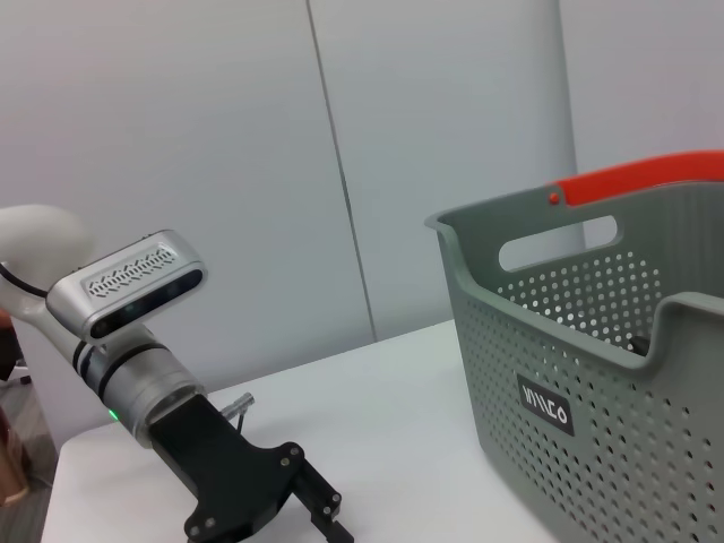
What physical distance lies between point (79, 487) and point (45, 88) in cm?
40.6

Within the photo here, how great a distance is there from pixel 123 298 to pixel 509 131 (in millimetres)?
601

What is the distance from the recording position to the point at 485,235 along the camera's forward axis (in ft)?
1.831

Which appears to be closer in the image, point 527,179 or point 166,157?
point 166,157

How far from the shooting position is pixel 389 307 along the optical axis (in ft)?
2.955

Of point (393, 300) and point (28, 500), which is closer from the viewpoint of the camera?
point (393, 300)

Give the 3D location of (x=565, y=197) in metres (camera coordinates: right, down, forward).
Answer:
(0.165, -0.064, 0.579)

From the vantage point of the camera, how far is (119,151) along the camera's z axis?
2.493 ft

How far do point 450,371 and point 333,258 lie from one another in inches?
8.83

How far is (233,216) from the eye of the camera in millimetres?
813

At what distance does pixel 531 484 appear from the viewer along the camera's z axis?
1.461ft

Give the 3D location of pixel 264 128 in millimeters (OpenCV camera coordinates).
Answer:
(-123, -170, 801)

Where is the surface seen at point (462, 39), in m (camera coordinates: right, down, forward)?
(0.114, -0.288, 0.846)

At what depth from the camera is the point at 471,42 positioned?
2.788 feet

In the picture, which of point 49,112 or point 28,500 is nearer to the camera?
point 49,112

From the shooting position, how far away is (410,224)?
34.79 inches

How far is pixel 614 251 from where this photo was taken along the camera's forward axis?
0.596 metres

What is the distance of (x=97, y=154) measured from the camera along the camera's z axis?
0.753m

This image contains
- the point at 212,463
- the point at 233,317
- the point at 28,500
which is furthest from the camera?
the point at 28,500

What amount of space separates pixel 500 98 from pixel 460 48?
0.083 meters

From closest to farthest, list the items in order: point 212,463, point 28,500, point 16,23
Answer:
point 212,463
point 16,23
point 28,500

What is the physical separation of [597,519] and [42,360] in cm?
63.7

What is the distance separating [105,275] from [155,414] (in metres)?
0.102
